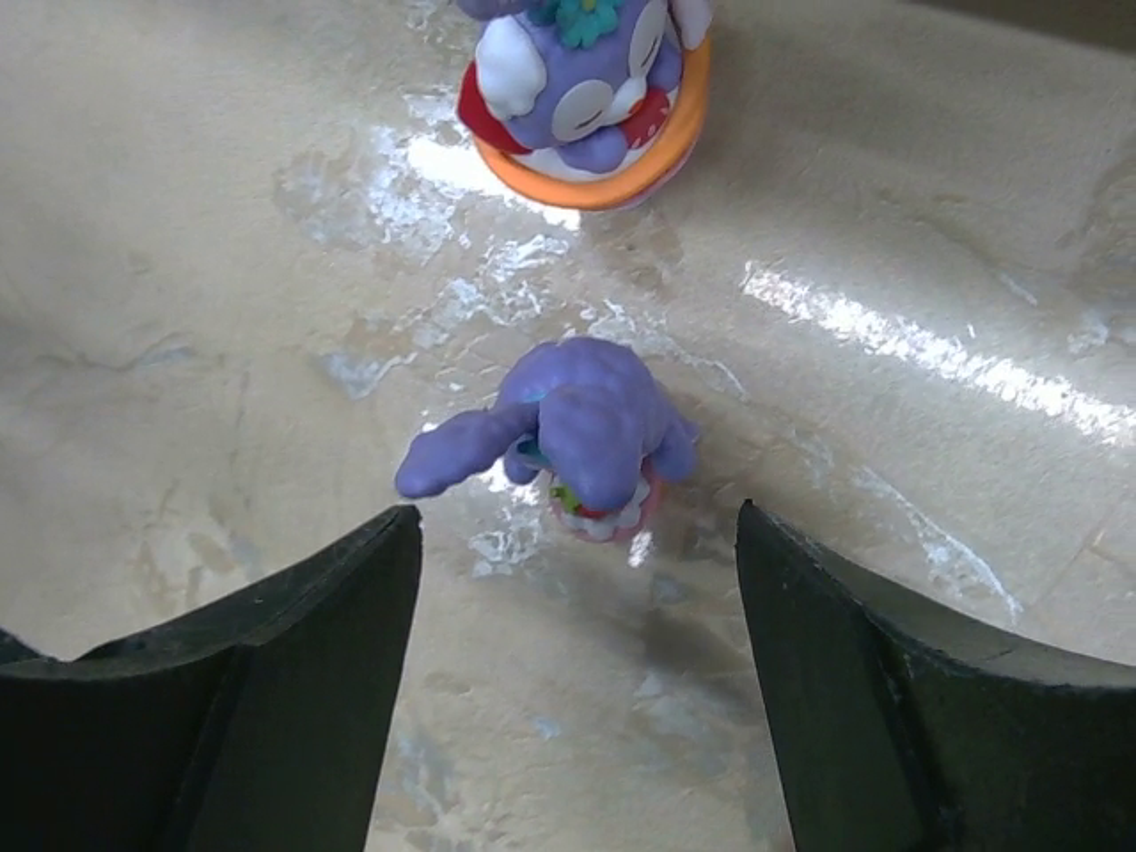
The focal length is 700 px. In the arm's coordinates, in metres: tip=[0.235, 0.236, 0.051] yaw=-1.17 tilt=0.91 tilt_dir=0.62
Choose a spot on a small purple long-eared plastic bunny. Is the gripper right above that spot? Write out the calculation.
Small purple long-eared plastic bunny: at (595, 426)
Spot straight below the gripper: (617, 504)
Error right in the picture ≈ 0.015 m (as if seen from straight overhead; perspective puts the point's pixel left of the landing spot)
Error up in the picture ≈ 0.018 m
Picture right, in the arm's axes = (cos(yaw), sin(yaw)) = (cos(-1.17), sin(-1.17)) = (0.390, -0.921)
Picture up, in the arm's axes = (-sin(yaw), cos(yaw)) = (0.921, 0.390)
Move = error right * picture right + error up * picture up = 0.015 * (0.390, -0.921) + 0.018 * (0.921, 0.390) = (0.022, -0.007) m
Goal = tip + move = (0.235, 0.236) + (0.022, -0.007) = (0.257, 0.229) m
Distance to move = sqrt(0.022^2 + (-0.007)^2) = 0.023 m
Lined up (within 0.02 m)? 0.023 >= 0.02, so no
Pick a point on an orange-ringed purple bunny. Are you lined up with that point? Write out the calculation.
Orange-ringed purple bunny: at (586, 107)
Spot straight below the gripper: (617, 504)
Error right in the picture ≈ 0.010 m (as if seen from straight overhead; perspective puts the point's pixel left of the landing spot)
Error up in the picture ≈ 0.075 m
Picture right, in the arm's axes = (cos(yaw), sin(yaw)) = (cos(-1.17), sin(-1.17)) = (0.390, -0.921)
Picture up, in the arm's axes = (-sin(yaw), cos(yaw)) = (0.921, 0.390)
Move = error right * picture right + error up * picture up = 0.010 * (0.390, -0.921) + 0.075 * (0.921, 0.390) = (0.073, 0.020) m
Goal = tip + move = (0.235, 0.236) + (0.073, 0.020) = (0.308, 0.256) m
Distance to move = sqrt(0.073^2 + 0.020^2) = 0.076 m
Lined up (within 0.02 m)? 0.076 >= 0.02, so no
